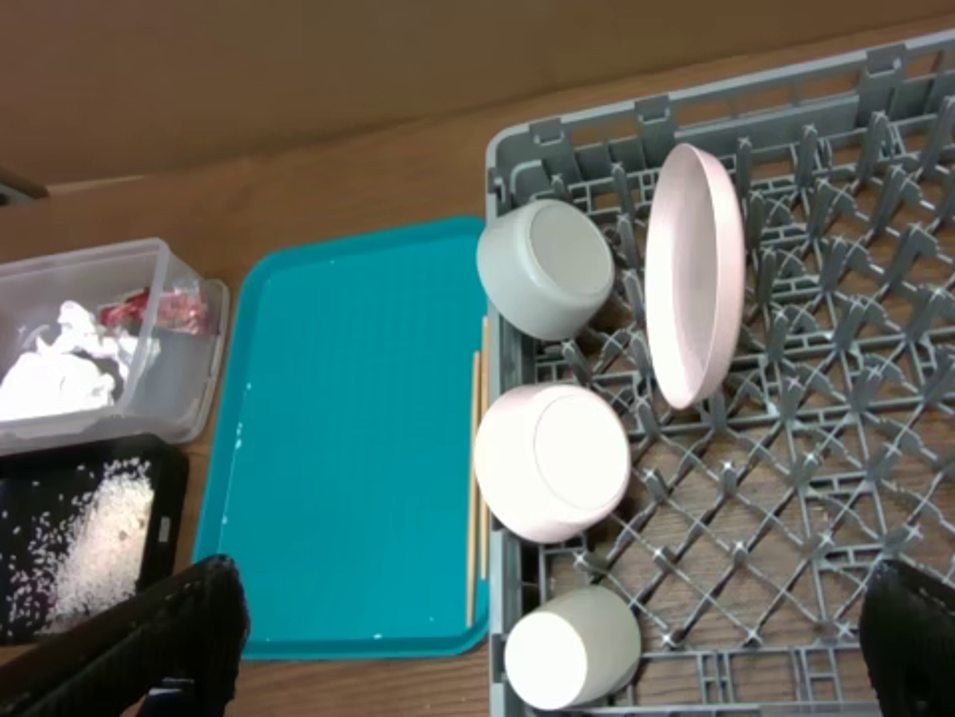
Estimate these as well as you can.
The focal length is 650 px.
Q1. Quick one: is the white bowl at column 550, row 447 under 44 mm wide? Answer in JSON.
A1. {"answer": false}

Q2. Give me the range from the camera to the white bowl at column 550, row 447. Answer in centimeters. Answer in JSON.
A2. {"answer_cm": 43.8}

